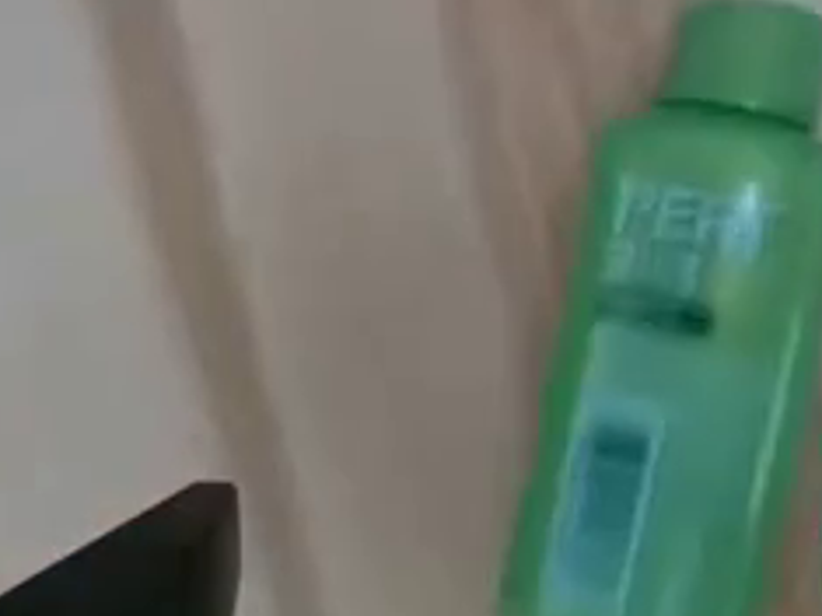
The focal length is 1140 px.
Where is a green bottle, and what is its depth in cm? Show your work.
Position in the image: (669, 351)
Edges: (563, 306), (819, 363)
Apparent span = √((819 − 563)² + (363 − 306)²) = 262 px
True span ≈ 3.6 cm
Depth = focal length × true span / apparent span = 1140 × 3.6 / 262 = 15.7 cm
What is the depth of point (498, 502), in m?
0.19
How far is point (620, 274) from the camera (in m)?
0.16
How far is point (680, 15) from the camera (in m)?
0.18
